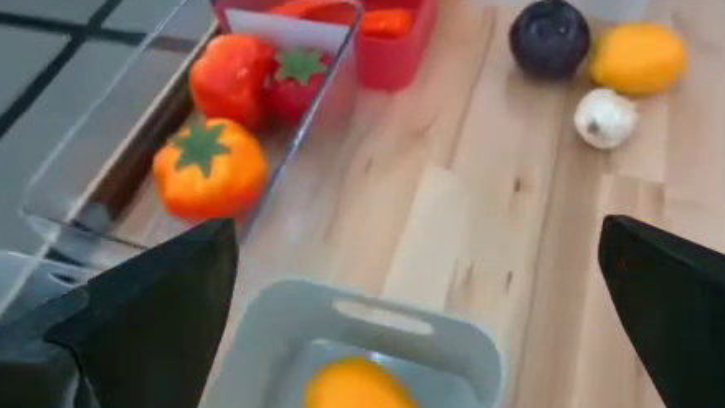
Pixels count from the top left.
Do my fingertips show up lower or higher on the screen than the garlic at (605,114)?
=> lower
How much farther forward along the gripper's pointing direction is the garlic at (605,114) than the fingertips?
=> ~28.6 centimetres
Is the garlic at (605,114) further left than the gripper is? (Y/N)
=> N
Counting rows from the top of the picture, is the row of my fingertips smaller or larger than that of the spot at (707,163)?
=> larger
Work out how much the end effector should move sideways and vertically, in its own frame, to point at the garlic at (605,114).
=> right: 16.3 centimetres, then down: 5.5 centimetres
